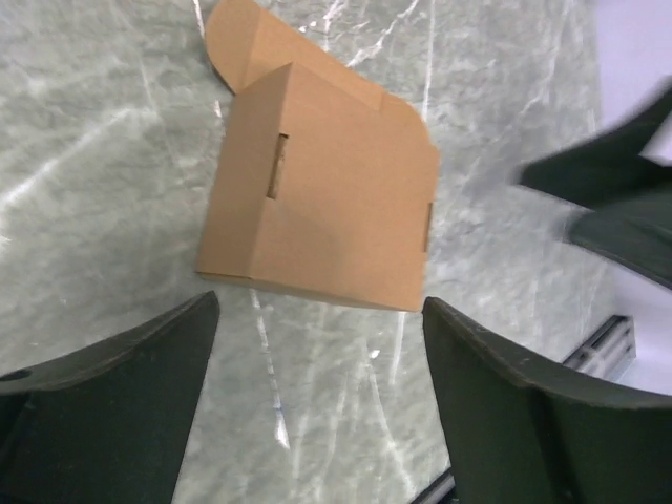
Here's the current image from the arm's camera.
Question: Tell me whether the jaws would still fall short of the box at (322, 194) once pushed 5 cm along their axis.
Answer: yes

